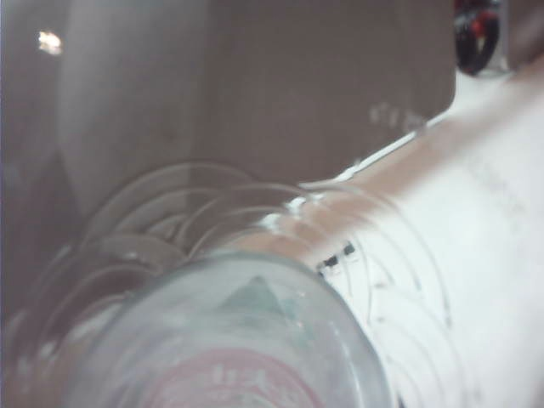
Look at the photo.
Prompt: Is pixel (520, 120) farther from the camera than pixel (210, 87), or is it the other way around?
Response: pixel (520, 120)

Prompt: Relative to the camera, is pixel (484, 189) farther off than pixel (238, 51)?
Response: yes

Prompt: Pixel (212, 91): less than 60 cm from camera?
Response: yes

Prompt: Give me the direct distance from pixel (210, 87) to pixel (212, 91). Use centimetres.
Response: 0.5 cm

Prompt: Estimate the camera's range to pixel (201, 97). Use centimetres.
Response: 42.1 cm

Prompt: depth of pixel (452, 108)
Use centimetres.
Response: 79.9 cm

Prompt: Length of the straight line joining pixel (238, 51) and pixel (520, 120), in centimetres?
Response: 53.6 cm

